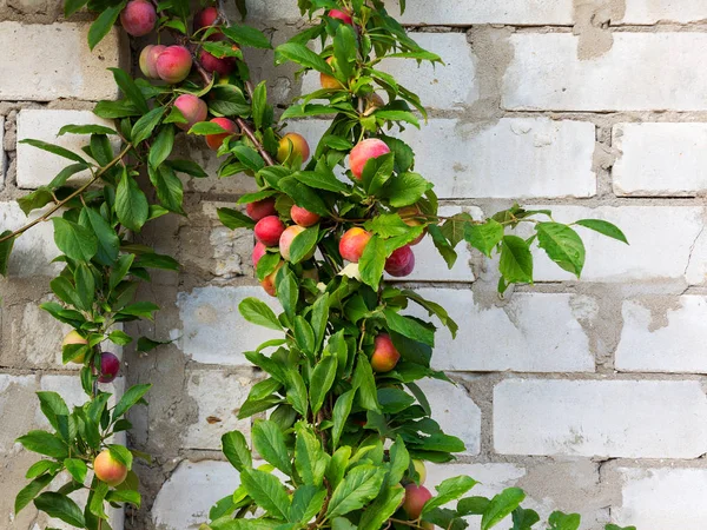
In camera coordinates, the painted white block near (x=511, y=332) has a depth of 1.4 m.
